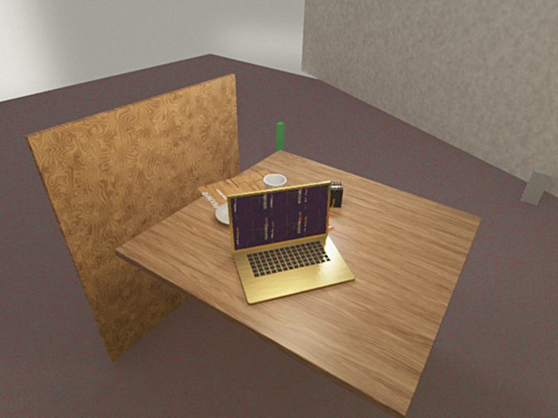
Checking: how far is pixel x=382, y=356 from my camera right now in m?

0.99 meters

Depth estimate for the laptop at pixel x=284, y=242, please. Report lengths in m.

1.35 meters

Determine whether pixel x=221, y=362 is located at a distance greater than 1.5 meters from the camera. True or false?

True

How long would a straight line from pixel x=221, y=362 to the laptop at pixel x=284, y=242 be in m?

0.93 meters

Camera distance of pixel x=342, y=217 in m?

1.50 meters

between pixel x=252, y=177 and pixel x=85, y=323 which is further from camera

Pixel x=85, y=323

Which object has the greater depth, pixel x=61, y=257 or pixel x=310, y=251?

Pixel x=61, y=257

